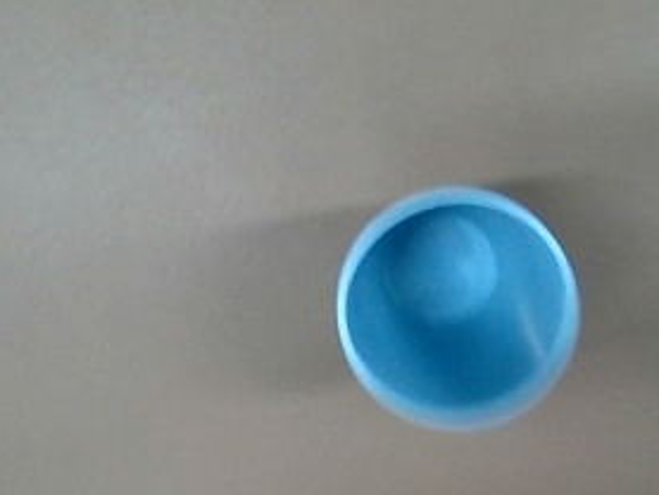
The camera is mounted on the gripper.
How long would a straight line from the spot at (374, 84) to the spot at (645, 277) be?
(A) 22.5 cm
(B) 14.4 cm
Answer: B
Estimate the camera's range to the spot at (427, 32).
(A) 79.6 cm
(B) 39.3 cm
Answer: B
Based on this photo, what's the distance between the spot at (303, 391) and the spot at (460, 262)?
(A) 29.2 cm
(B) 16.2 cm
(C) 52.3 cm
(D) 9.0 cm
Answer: D
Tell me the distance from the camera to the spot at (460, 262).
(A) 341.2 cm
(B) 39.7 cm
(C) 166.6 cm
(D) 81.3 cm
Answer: B
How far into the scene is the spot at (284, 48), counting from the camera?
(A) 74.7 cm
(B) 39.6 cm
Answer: B
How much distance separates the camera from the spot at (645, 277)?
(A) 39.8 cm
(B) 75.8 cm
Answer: A
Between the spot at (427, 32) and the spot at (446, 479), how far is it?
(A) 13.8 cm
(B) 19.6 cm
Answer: B
